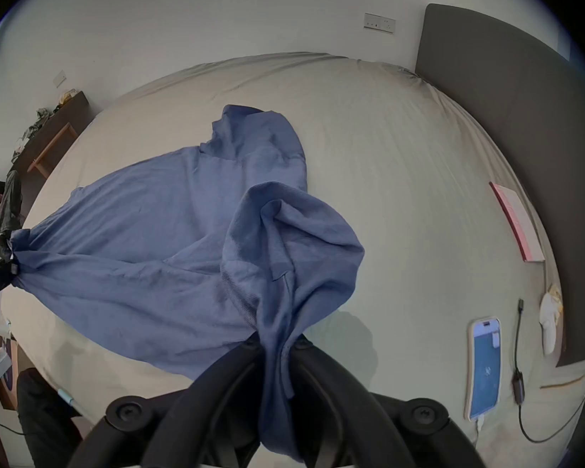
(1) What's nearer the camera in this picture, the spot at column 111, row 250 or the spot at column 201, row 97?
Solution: the spot at column 111, row 250
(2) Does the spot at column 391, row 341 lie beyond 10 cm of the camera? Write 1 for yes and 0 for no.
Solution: 1
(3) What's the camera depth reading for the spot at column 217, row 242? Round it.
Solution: approx. 25 cm
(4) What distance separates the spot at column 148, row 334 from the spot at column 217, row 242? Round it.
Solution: approx. 15 cm
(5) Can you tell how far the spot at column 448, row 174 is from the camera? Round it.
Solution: approx. 33 cm
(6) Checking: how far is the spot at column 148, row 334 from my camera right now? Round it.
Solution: approx. 18 cm
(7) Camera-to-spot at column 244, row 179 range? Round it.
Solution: approx. 30 cm
